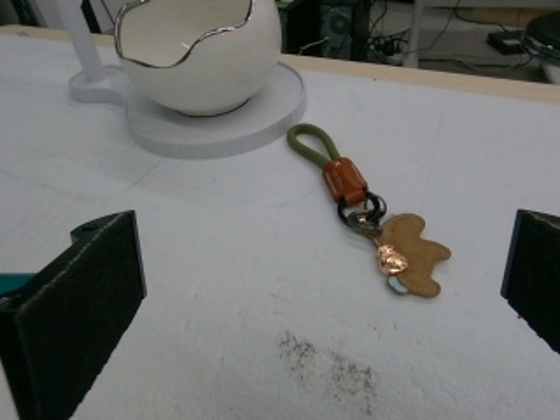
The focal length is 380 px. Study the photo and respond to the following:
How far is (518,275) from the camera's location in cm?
9.0

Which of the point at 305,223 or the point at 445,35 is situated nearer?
the point at 305,223

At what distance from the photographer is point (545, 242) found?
8.2cm

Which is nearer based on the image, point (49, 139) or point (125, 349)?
point (125, 349)

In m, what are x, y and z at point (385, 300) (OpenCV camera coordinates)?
(0.057, 0.048, 0.203)

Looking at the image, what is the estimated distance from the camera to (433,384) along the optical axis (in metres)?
0.171

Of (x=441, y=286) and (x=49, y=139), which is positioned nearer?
(x=441, y=286)

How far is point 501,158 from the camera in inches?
11.02

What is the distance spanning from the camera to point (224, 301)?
20.9 cm

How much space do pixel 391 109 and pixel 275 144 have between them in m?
0.112

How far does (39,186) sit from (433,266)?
0.290 meters

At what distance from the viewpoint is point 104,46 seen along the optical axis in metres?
0.504

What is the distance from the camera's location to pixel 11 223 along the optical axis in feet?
0.876

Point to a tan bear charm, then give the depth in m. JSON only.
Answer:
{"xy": [413, 252], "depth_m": 0.219}

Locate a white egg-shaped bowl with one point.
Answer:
(186,53)

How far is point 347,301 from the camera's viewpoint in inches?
8.03

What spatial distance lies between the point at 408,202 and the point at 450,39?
84.10 inches

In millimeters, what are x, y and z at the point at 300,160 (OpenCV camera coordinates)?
(16, -39, 295)
